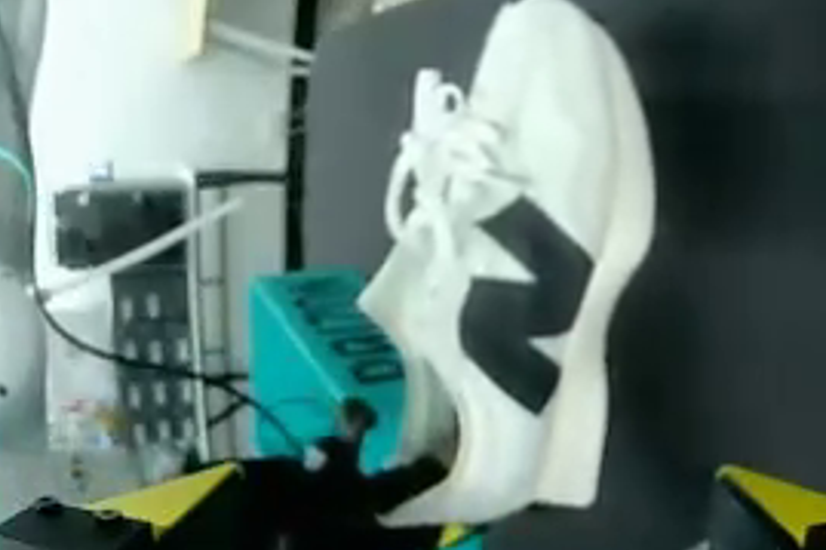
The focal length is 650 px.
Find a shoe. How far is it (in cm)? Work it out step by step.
Position in the image: (520, 192)
Edge pixels: (394, 242), (622, 291)
Span in the image = sqrt((622 - 394)^2 + (291 - 242)^2) = 233 px
Actual span ≈ 11.7 cm
Depth = focal length * actual span / span in the image = 650 * 11.7 / 233 = 32.6 cm
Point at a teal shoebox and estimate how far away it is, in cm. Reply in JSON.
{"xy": [320, 354], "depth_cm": 64.3}
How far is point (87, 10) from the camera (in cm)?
256.6
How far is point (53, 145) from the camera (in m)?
2.593
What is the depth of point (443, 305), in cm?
30.5
